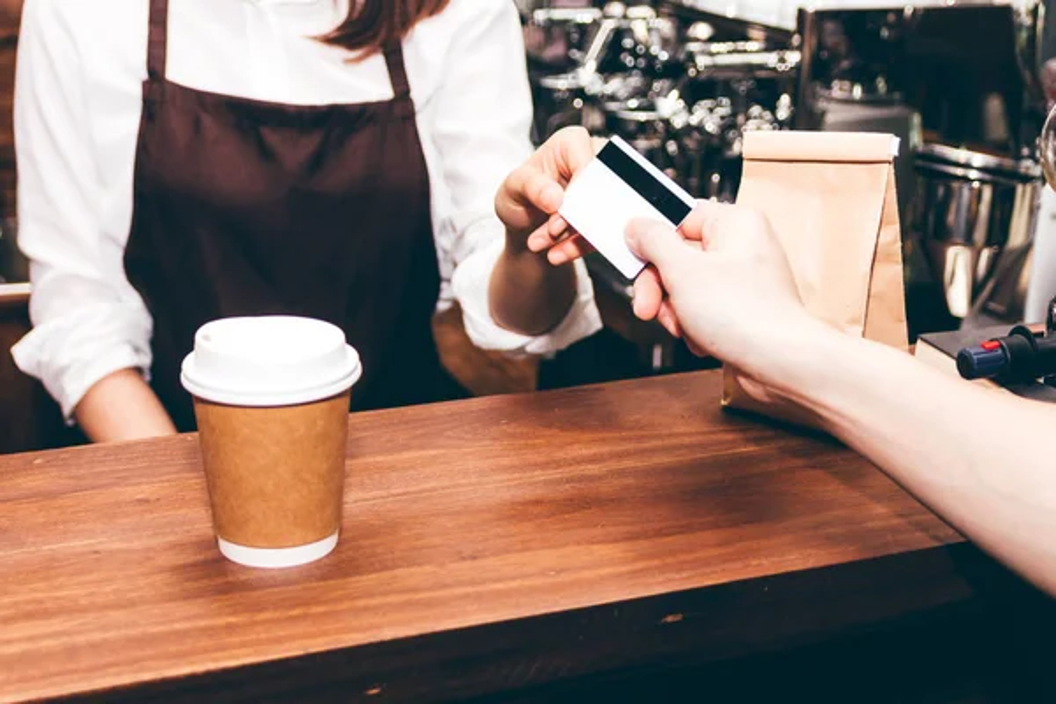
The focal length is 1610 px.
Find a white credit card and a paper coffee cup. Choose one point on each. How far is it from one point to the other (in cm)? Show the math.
White credit card: pixel (622, 201), depth ≈ 91.8 cm
Paper coffee cup: pixel (273, 433), depth ≈ 77.8 cm
Offset across the image ≈ 21.7 cm
Depth offset = 91.8 - 77.8 = 14.0 cm
Distance = √(offset across the image² + depth offset²) = √(21.7² + 14.0²) = 25.8 cm
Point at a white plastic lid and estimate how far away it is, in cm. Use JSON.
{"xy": [270, 361], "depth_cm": 76.3}
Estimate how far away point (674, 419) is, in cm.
99.5
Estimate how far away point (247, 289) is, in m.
1.269
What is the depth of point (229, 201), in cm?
124.2
